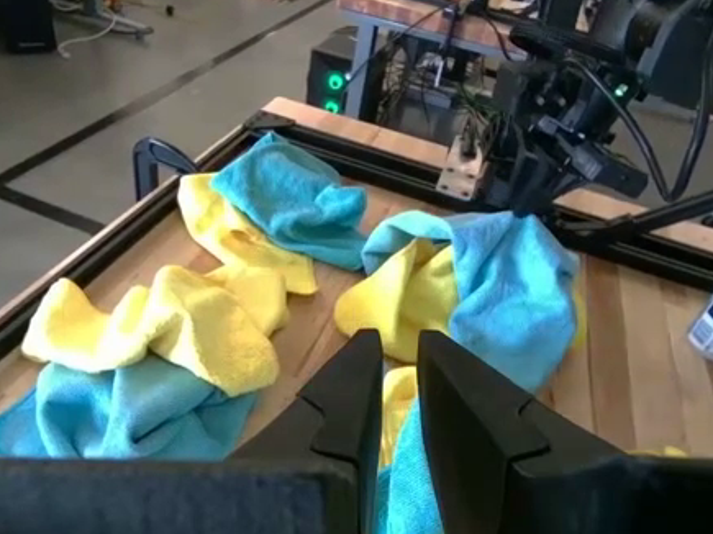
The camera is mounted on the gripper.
In terms of distance to the camera, which is greater: the surface at column 133, row 246 or the surface at column 489, row 372?
Answer:
The surface at column 133, row 246 is farther.
What distance separates the surface at column 604, row 303 from the camera? A rough figure will do.
Answer:
Roughly 630 mm.
Please tell me the depth of the surface at column 356, row 262 as seen from the camera. A rough figure will do.
Answer:
605 mm, roughly.
What's the depth to the surface at column 559, row 390? A rough figure will do.
Answer:
Roughly 516 mm.
I want to know how far the surface at column 238, row 382 is from the surface at column 133, row 246. A rough figure will do.
Answer:
roughly 247 mm
The surface at column 604, row 303 and the surface at column 559, row 390: distance? A rough figure will do.
Answer:
Around 168 mm.
